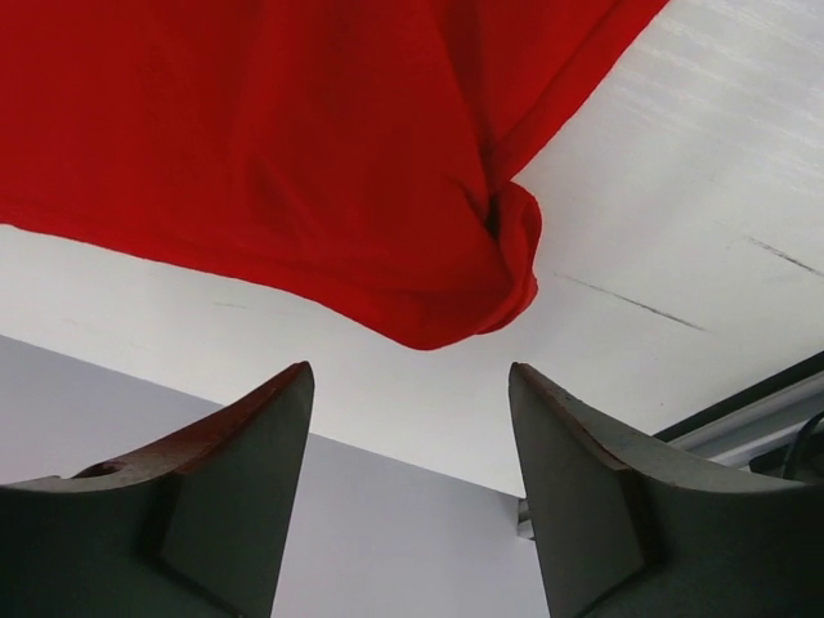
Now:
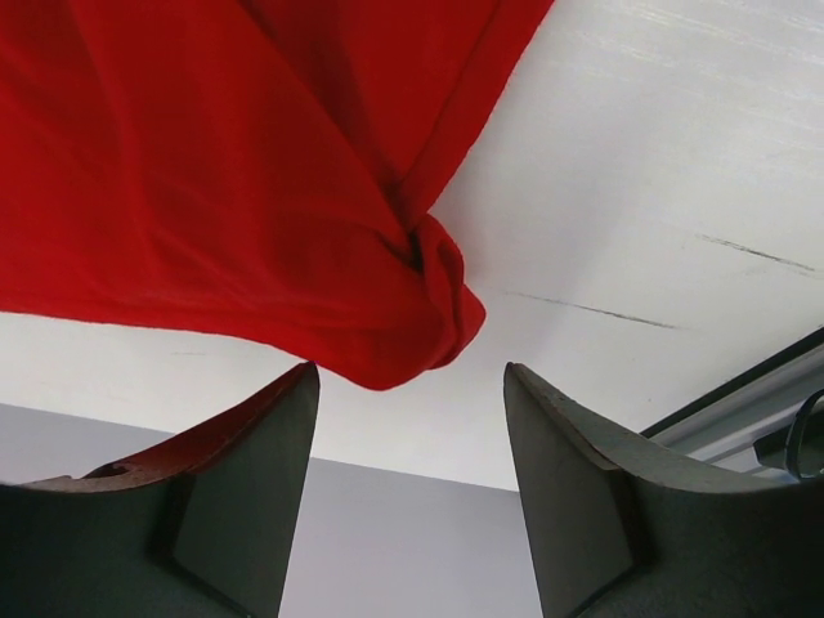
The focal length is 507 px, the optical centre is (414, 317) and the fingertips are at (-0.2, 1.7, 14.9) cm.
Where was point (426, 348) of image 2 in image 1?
[480, 313]
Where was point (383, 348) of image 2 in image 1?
[434, 310]
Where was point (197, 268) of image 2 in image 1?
[282, 206]
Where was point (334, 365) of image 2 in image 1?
[379, 325]
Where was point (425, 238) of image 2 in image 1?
[508, 203]
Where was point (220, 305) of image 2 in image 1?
[283, 253]
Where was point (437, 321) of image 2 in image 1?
[501, 284]
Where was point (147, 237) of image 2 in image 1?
[243, 169]
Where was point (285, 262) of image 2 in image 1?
[371, 208]
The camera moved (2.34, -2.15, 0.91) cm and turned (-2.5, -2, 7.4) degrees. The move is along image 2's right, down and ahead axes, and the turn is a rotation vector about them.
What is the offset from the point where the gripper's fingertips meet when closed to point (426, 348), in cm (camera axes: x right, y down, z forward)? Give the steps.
Match in image 1: (480, 313)
Lens distortion: small
With the camera's turn undone = (480, 313) rotated by (2.5, 2, -7.4) degrees = (496, 281)
Shift in x = 496 - 426 = 70 px
Pixels from centre = 496 - 414 = 82 px
Depth = (focal length × move right - pixels from centre × move ahead) / shift = (507 × 2.34 - 82 × 0.91) / 70 = (1186.38 - 74.62) / 70 = 1111.76 / 70 = 15.9 cm
Right of the camera = (x - centre x) × depth / focal length = (426 - 414) × 15.9 / 507 = 0.4 cm
Down from the camera = (y - centre y) × depth / focal length = (348 - 317) × 15.9 / 507 = 1.0 cm
Offset = (right, down, depth) - fingertips = (0.4, 1.0, 15.9) - (-0.2, 1.7, 14.9) = (0.6, -0.7, 1.0) cm
Between the fingers? maybe
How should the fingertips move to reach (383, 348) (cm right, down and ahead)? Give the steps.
Match in image 1: (434, 310)
Lens distortion: small
With the camera's turn undone = (434, 310) rotated by (2.5, 2, -7.4) degrees = (449, 284)
Shift in x = 449 - 383 = 66 px
Pixels from centre = 449 - 414 = 35 px
Depth = (focal length × move right - pixels from centre × move ahead) / shift = (507 × 2.34 - 35 × 0.91) / 66 = (1186.38 - 31.85) / 66 = 1154.53 / 66 = 17.5 cm
Right of the camera = (x - centre x) × depth / focal length = (383 - 414) × 17.5 / 507 = -1.1 cm
Down from the camera = (y - centre y) × depth / focal length = (348 - 317) × 17.5 / 507 = 1.1 cm
Offset = (right, down, depth) - fingertips = (-1.1, 1.1, 17.5) - (-0.2, 1.7, 14.9) = (-0.9, -0.6, 2.6) cm
Between the fingers? no
